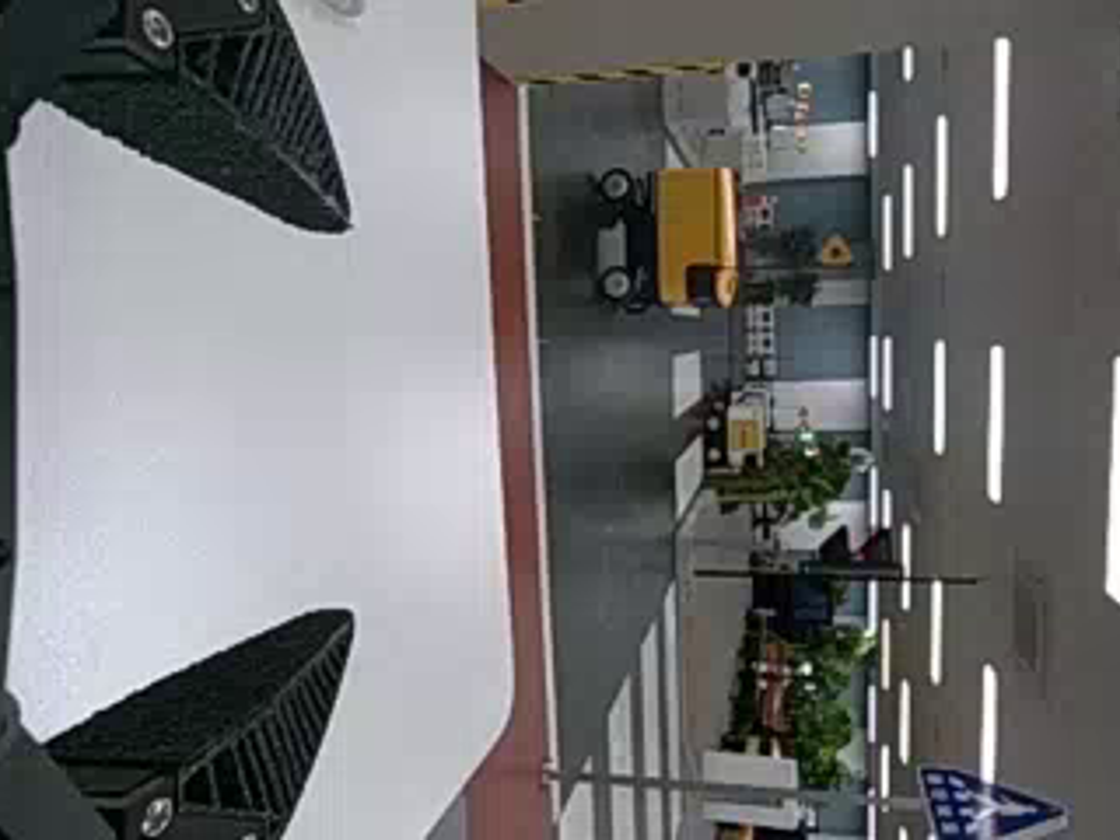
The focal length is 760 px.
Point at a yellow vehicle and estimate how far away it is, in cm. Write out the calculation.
Pixel: (670, 229)
Edge pixels: (668, 169), (668, 306)
Size in pixels = 306 - 169 = 137 px
True size ≈ 73.4 cm
Distance = focal length × true size / size in pixels = 760 × 73.4 / 137 = 407.2 cm
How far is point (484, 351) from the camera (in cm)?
60.7
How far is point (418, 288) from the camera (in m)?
0.51
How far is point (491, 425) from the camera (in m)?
0.61
